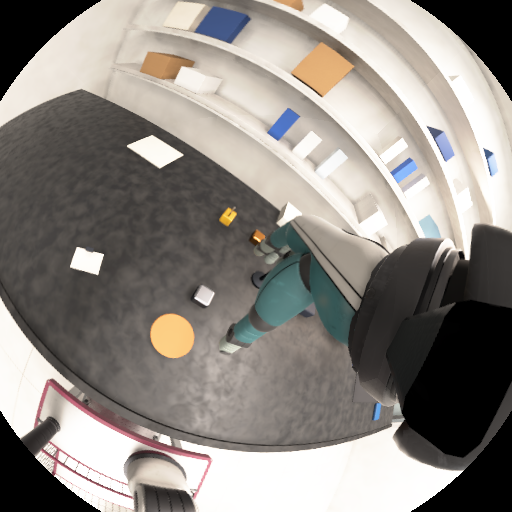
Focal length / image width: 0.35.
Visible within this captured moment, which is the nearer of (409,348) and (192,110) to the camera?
(409,348)

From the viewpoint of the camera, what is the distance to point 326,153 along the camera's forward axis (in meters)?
1.11

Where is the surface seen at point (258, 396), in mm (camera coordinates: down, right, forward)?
(452, 8, 457)

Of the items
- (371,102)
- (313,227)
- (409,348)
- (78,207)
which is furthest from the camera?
(371,102)

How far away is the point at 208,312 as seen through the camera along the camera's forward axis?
0.51m

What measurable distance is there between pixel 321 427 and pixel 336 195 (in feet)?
4.39

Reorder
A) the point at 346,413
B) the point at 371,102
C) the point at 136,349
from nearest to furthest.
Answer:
1. the point at 136,349
2. the point at 346,413
3. the point at 371,102

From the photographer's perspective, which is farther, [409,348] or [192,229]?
[192,229]

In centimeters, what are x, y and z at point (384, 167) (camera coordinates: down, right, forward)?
(-52.4, 76.1, 78.6)

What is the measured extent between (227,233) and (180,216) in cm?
19.5

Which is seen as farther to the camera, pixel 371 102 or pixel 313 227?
pixel 371 102

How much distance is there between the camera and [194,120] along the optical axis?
115.4cm

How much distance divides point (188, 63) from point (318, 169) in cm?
129.7

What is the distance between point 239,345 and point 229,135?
1507mm

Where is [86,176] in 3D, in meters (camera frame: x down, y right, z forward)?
(-0.304, -0.647, 0.421)

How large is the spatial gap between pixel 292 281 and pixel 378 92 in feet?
4.76

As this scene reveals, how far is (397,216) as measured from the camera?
121.8 centimetres

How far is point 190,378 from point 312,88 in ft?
4.50

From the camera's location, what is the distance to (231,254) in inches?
26.09

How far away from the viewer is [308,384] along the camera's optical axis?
1.879 feet

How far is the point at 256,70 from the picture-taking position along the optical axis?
770 millimetres

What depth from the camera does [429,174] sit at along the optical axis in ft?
2.77

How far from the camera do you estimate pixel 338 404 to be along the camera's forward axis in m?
0.59
